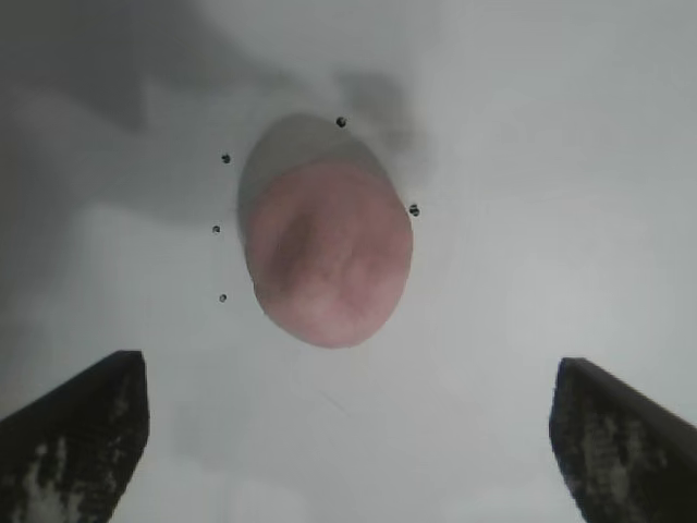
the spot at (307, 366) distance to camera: 242 mm
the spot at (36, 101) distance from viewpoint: 230 mm
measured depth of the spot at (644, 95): 215 mm
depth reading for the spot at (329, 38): 219 mm
